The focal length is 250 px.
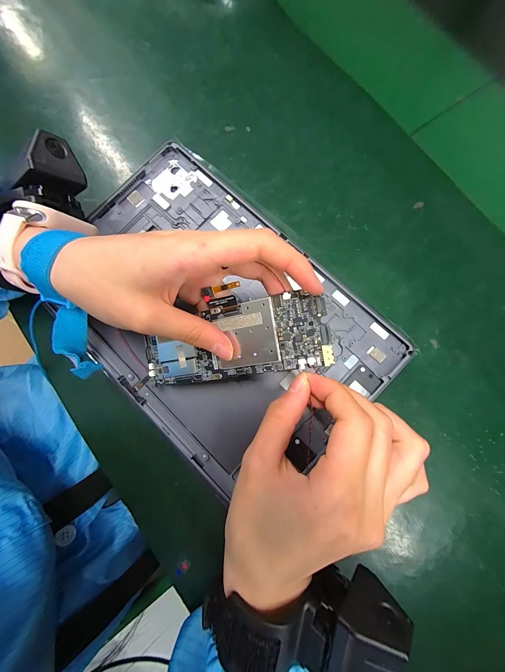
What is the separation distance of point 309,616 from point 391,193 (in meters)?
0.308

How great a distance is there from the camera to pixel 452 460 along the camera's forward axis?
0.197 meters

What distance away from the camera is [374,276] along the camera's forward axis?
22.3cm

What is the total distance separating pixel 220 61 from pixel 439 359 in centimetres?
35.8

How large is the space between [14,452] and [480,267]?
0.504m

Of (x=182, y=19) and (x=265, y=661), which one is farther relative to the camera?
(x=182, y=19)

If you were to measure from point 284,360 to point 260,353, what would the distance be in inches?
0.58

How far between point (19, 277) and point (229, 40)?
0.316m

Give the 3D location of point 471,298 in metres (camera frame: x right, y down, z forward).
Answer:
(0.186, -0.032, 0.215)

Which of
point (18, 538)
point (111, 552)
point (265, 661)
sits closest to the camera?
point (265, 661)

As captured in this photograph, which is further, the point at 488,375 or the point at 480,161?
the point at 480,161

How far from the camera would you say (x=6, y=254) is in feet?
0.470

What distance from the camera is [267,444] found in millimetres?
129

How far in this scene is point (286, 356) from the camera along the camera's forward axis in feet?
0.486

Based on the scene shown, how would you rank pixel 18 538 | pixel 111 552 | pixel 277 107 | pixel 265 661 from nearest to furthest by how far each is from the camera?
1. pixel 265 661
2. pixel 18 538
3. pixel 277 107
4. pixel 111 552

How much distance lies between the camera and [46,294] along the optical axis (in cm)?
14.9

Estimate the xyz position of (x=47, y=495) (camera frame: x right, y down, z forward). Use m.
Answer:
(-0.219, 0.171, 0.271)

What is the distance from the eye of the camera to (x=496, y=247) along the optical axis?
21.7 centimetres

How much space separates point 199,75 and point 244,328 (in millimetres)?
285

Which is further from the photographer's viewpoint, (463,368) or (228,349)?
(463,368)

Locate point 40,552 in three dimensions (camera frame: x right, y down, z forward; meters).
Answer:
(-0.169, 0.173, 0.201)

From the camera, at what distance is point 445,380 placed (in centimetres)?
20.5

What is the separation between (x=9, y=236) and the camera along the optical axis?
0.468ft
